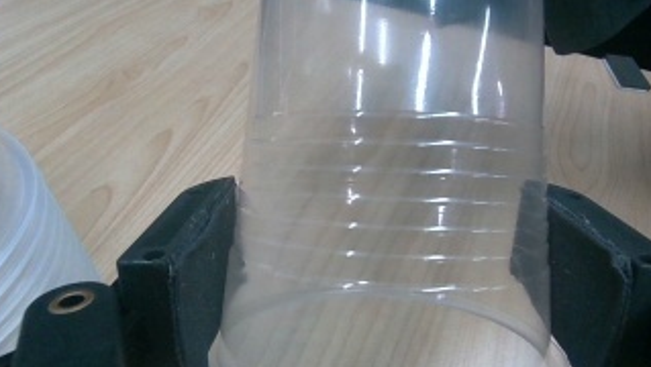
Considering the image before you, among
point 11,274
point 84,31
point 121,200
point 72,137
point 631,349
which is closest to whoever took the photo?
point 631,349

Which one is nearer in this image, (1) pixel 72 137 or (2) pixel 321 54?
(2) pixel 321 54

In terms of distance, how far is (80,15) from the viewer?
35.2 cm

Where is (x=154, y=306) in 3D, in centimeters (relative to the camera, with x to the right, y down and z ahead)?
(-2.7, 2.0, 7.0)

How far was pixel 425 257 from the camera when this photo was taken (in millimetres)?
82

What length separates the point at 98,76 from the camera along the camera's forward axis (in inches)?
11.56

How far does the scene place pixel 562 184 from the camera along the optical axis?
239 mm

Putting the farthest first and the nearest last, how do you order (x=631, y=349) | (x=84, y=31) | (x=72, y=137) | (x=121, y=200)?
(x=84, y=31) > (x=72, y=137) > (x=121, y=200) > (x=631, y=349)

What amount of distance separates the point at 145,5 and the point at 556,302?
1.256ft

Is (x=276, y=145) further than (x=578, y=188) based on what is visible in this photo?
No

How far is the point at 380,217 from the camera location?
8.2cm

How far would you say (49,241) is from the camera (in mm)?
105

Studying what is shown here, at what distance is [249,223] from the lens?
0.299 feet

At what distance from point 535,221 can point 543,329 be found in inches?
0.86

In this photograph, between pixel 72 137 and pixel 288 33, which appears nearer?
pixel 288 33

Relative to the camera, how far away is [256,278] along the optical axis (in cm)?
8.9

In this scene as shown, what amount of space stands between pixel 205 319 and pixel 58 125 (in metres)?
0.226

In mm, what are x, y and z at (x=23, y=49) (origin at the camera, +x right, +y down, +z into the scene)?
(-210, -93, 314)

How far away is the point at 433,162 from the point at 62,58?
31.3cm

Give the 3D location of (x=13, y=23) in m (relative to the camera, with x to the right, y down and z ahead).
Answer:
(-0.234, -0.120, 0.339)

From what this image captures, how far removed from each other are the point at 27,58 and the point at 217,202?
293 mm

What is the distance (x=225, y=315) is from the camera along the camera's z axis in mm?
91

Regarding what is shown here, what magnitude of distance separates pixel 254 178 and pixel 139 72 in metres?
0.246
